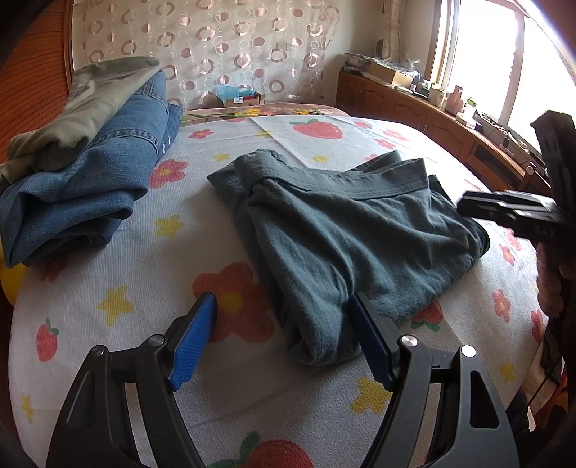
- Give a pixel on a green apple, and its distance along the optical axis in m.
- I can't tell, because I don't see any green apple.
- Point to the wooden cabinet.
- (414, 112)
